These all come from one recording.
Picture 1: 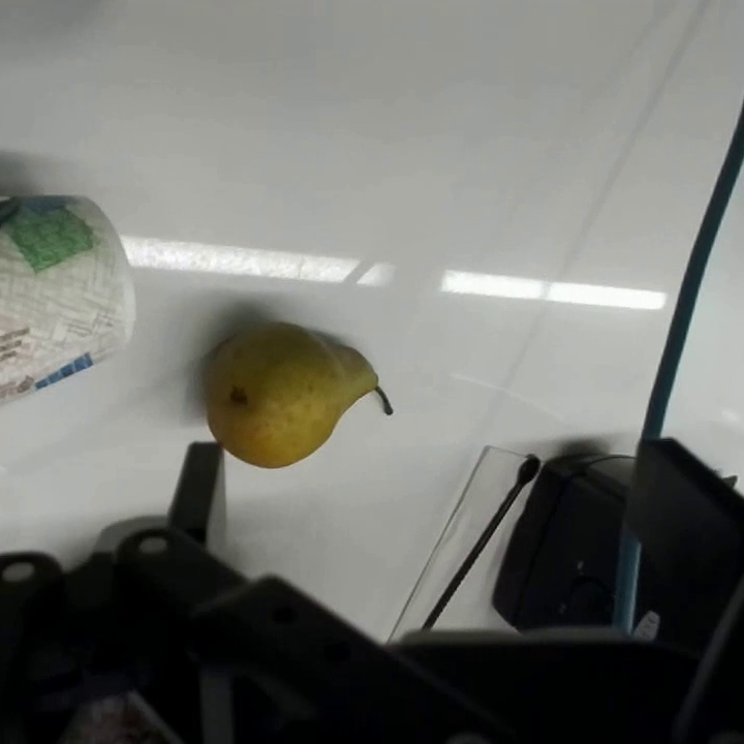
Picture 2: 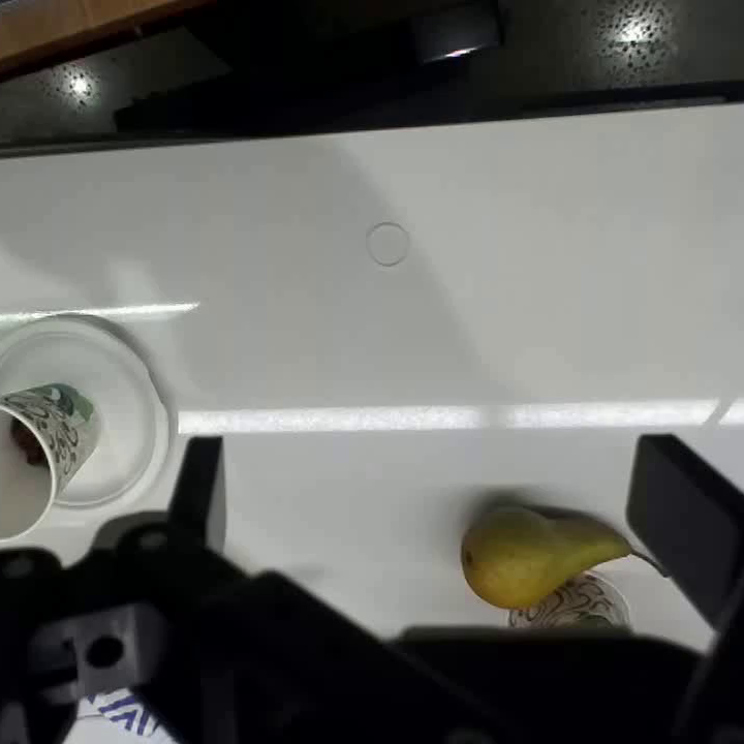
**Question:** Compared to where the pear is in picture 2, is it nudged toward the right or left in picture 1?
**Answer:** left

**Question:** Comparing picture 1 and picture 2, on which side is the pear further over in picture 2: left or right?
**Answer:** right

